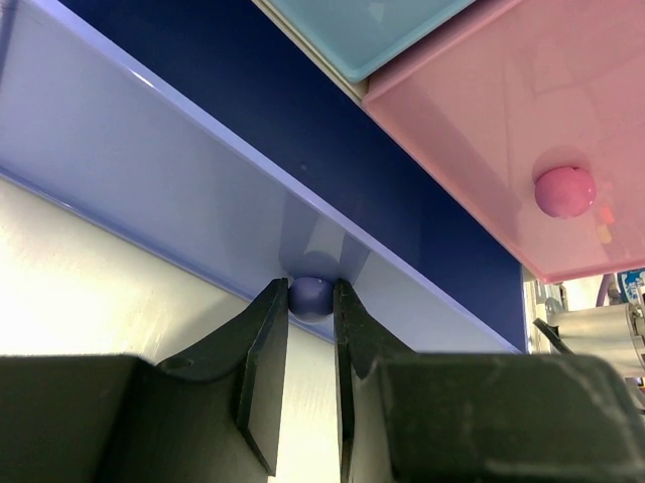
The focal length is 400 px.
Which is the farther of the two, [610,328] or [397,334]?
[610,328]

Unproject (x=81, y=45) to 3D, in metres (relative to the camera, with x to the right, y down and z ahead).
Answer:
(-0.046, -0.037, 0.073)

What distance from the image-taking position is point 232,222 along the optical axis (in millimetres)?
118

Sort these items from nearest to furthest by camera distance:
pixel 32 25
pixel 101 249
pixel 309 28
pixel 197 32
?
pixel 32 25 < pixel 309 28 < pixel 101 249 < pixel 197 32

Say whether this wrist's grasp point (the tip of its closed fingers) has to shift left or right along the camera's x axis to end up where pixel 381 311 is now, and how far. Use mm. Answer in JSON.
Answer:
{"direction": "right", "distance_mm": 28}

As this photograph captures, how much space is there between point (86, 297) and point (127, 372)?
0.115 metres

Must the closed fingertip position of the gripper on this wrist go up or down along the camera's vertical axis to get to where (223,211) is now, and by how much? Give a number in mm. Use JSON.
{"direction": "up", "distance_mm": 27}

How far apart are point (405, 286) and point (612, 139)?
0.080 m

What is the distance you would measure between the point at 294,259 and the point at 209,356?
2.26 inches

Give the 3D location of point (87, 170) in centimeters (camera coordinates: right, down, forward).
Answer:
(-6.3, -1.9, 10.3)

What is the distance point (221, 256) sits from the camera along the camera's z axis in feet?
0.441

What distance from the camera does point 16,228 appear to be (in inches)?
4.75

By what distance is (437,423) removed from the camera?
3.0cm

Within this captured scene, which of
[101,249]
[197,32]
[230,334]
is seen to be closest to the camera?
[230,334]

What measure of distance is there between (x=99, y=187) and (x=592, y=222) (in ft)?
0.586

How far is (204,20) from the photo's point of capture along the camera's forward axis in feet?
0.555

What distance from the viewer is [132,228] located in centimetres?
12.5

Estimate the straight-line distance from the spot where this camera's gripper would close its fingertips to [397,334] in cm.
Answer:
4.7

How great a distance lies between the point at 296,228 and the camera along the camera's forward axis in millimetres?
118

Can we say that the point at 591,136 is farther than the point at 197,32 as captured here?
No

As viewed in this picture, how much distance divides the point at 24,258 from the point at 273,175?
0.277 ft

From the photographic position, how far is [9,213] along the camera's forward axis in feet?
0.395

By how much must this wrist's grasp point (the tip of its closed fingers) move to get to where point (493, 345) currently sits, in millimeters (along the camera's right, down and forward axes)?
(79, 26, 21)

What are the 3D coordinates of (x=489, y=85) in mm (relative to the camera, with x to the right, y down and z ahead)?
(48, -46, 116)

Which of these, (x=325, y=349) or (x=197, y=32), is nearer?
(x=325, y=349)

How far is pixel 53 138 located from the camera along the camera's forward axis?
0.306ft
